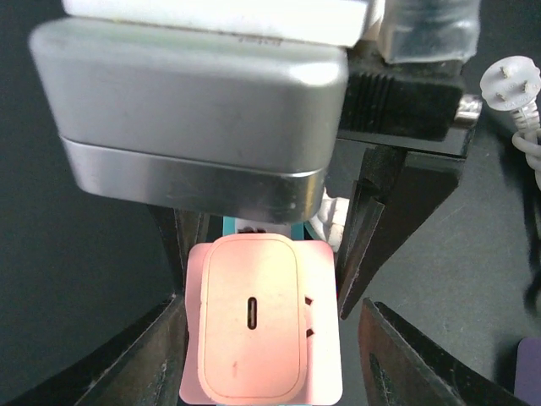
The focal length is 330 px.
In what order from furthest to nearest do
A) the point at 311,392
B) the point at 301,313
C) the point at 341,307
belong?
1. the point at 341,307
2. the point at 311,392
3. the point at 301,313

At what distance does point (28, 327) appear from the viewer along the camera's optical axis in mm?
211

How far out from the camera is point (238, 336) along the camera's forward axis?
0.088 metres

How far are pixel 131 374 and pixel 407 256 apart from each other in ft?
0.650

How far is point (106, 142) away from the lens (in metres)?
0.071

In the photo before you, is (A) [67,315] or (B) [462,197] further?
(B) [462,197]

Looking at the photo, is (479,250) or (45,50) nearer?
(45,50)

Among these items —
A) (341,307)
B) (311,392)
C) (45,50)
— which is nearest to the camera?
(45,50)

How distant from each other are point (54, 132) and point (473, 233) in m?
0.325

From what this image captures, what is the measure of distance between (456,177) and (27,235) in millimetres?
267

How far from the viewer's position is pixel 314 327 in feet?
0.399

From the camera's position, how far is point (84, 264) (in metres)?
0.225

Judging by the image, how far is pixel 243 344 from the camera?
3.43 inches

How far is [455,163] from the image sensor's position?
0.324 ft

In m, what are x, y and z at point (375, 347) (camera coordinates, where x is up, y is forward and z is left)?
(-0.034, 0.079, -0.025)

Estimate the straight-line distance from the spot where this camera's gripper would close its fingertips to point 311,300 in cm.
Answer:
3.3

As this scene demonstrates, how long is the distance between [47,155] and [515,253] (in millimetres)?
347

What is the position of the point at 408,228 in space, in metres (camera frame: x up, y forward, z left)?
(-0.008, 0.112, -0.046)

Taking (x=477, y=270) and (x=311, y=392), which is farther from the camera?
(x=477, y=270)

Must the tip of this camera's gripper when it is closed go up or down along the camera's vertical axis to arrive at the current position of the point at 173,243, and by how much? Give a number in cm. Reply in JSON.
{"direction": "up", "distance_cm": 1.8}

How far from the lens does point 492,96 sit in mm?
228

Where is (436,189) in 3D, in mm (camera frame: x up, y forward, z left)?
(5, 103, -51)

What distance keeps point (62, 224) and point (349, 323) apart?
0.687 ft

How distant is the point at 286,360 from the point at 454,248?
0.182m

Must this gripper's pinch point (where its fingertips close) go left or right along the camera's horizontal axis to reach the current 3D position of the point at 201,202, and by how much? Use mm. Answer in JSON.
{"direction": "left", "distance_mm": 17}

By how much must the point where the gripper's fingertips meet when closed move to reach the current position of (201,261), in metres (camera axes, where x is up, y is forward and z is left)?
(0.012, 0.032, 0.027)

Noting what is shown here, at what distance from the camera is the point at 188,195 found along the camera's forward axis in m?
0.076
